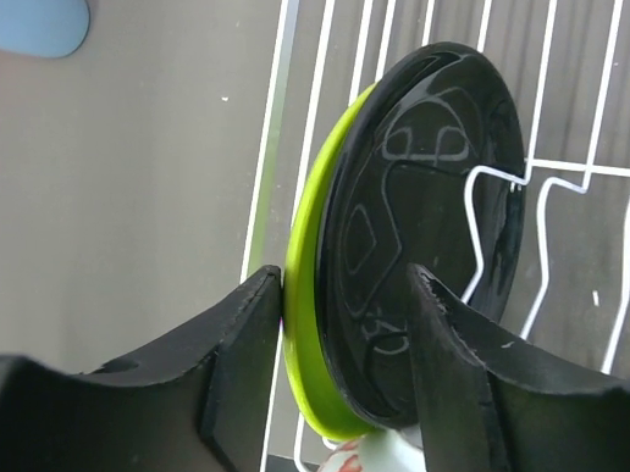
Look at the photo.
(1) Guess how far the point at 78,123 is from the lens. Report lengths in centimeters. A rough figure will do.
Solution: 36
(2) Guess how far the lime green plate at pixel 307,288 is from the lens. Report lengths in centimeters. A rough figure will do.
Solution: 14
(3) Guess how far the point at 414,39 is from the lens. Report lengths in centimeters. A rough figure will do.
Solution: 27
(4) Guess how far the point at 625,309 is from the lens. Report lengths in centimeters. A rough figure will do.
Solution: 24
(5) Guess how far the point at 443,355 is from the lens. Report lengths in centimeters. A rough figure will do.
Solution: 9
